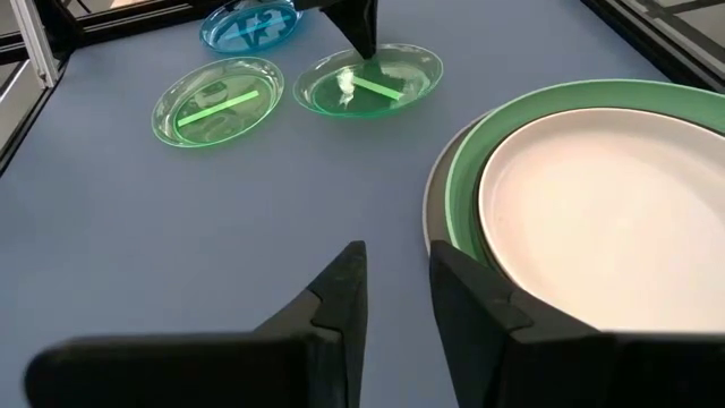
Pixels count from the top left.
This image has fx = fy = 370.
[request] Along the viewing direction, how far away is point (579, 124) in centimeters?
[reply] 29
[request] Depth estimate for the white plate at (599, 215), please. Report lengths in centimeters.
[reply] 26
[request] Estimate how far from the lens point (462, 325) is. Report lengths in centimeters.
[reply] 8
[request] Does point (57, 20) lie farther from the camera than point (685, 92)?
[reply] yes
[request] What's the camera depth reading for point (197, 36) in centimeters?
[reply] 56
